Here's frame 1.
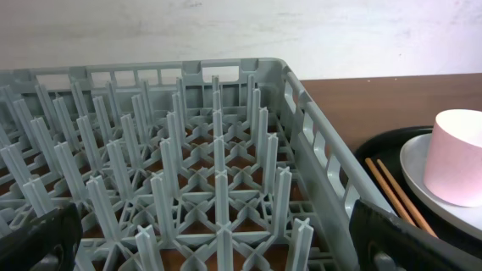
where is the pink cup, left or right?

right

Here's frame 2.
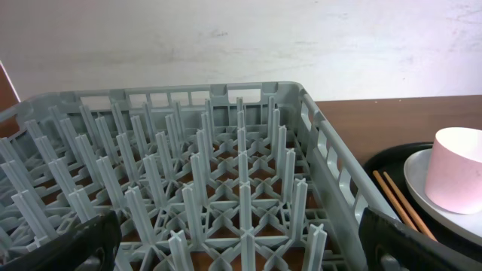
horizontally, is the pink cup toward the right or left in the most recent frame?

right

